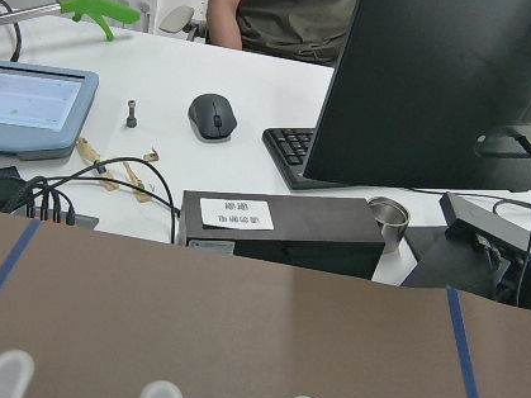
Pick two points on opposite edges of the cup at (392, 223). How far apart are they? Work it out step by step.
Physical size ≈ 5.9 cm
Endpoints: (385, 198), (398, 241)
Size in the image = √((398 - 385)² + (241 - 198)²) = 45 px
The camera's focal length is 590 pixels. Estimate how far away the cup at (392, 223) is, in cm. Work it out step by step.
Depth = focal length · physical size / size in the image = 590 · 5.9 / 45 = 77.4 cm
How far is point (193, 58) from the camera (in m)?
1.122
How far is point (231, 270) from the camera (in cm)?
54.0
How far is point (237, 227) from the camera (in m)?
0.646
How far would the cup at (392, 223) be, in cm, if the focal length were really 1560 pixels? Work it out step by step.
Depth = focal length · physical size / size in the image = 1560 · 5.9 / 45 = 204.5 cm
